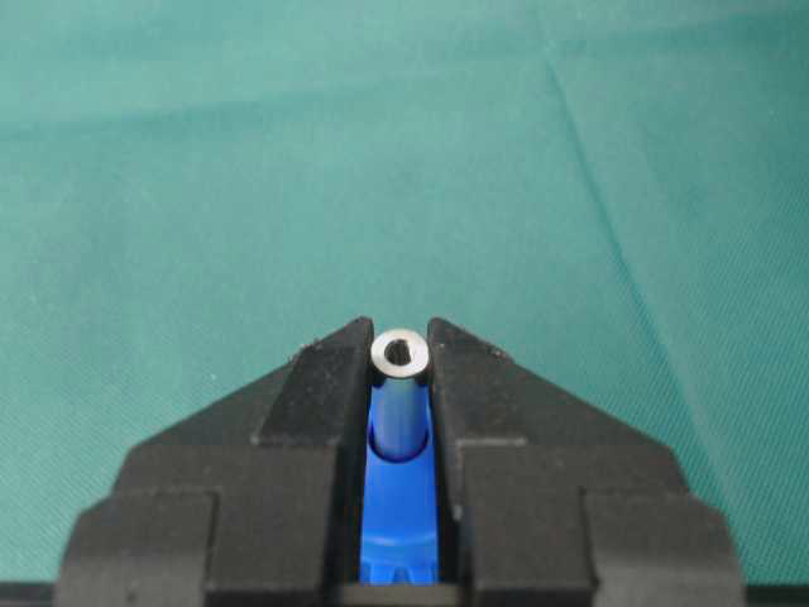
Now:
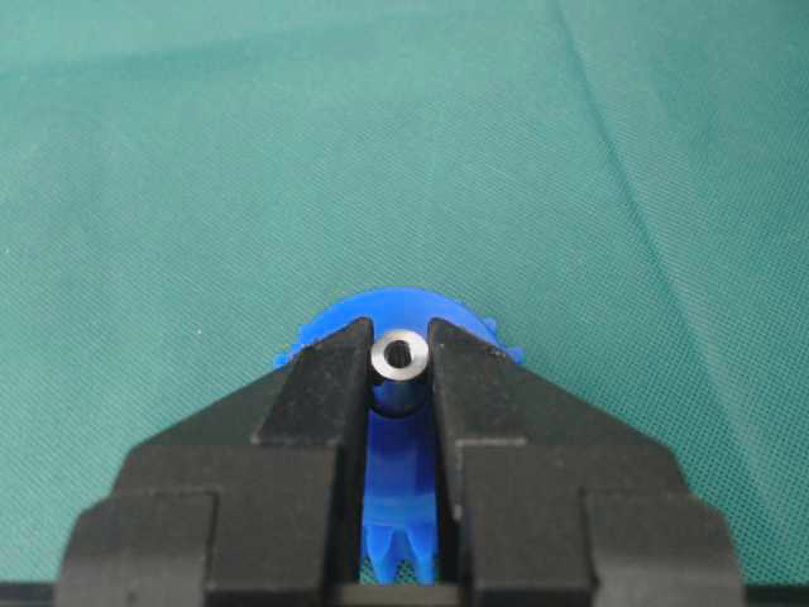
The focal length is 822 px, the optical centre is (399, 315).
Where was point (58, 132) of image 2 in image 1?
[83, 186]
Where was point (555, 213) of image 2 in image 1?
[549, 267]
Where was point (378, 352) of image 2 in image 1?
moved
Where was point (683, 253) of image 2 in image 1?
[668, 306]
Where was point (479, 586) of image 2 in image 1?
on the gripper
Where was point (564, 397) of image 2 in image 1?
on the gripper
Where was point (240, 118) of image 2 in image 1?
[254, 175]
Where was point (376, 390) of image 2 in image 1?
moved
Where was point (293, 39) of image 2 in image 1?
[304, 101]
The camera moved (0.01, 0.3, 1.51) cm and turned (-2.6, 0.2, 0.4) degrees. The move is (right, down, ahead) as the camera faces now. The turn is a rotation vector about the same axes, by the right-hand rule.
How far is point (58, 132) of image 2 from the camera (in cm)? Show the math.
Match in image 1: (83, 186)
Lens distortion: small
Corrected for the turn = (83, 186) rotated by (2.6, -0.2, -0.4) degrees = (76, 150)
Shift in x = 76 - 58 = 18 px
Pixels from centre = 76 - 399 = -323 px
Depth = (focal length * move right - pixels from centre * move ahead) / shift = (822 * 0.01 - (-323) * 1.51) / 18 = (8.22 - (-487.73)) / 18 = 495.95 / 18 = 27.6 cm
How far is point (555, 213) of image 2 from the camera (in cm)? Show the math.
Match in image 1: (549, 267)
Lens distortion: small
Corrected for the turn = (549, 267) rotated by (2.6, -0.2, -0.4) degrees = (546, 228)
Shift in y = 228 - 213 = 15 px
Pixels from centre = 228 - 315 = -87 px
Depth = (focal length * move down - pixels from centre * move ahead) / shift = (822 * 0.3 - (-87) * 1.51) / 15 = (246.6 - (-131.37)) / 15 = 377.97 / 15 = 25.2 cm
